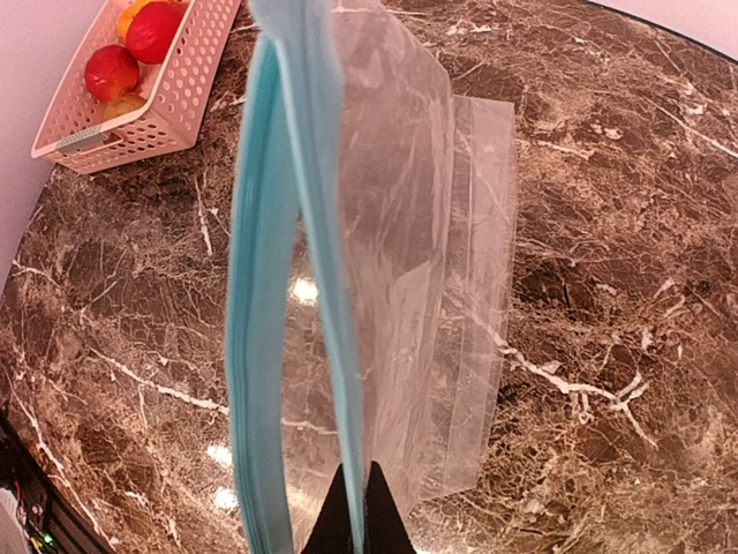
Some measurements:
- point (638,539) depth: 18.7 cm.
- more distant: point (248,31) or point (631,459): Point (248,31).
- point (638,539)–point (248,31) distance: 61.0 cm.
